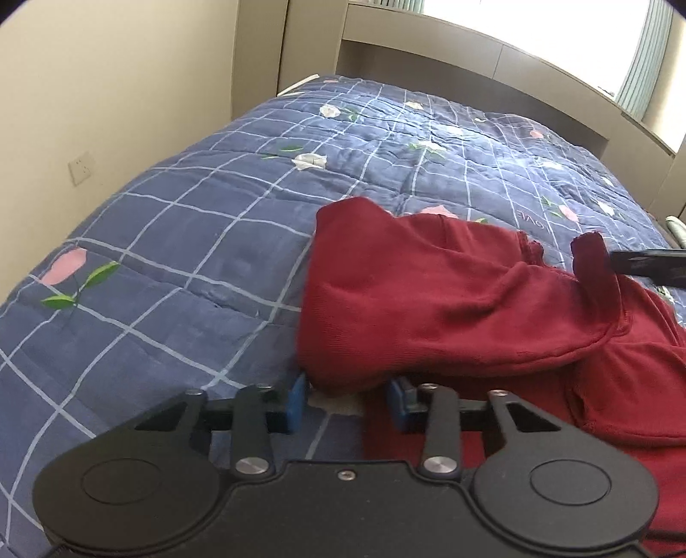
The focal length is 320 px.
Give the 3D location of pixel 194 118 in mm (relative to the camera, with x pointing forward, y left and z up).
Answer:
(1201, 713, 828)

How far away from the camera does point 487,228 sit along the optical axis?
292mm

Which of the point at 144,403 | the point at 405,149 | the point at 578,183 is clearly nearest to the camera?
the point at 144,403

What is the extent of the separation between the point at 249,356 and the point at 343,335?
0.061 m

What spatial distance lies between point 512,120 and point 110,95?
1310mm

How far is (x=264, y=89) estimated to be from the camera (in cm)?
134.0

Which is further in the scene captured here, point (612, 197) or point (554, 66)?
point (554, 66)

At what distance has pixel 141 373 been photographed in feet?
0.490

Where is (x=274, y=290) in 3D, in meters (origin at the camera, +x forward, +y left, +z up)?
(0.211, 0.049, 0.004)

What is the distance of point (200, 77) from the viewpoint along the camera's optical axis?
3.615 feet

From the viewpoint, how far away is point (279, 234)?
0.822 feet

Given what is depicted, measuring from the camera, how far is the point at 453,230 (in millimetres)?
271

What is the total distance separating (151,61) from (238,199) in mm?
1127

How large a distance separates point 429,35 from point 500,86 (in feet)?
1.952

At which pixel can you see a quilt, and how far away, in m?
(194, 240), 0.230 m

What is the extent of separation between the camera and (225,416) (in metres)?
0.088

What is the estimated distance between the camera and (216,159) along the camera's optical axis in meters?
0.327

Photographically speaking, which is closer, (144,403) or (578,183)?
(144,403)
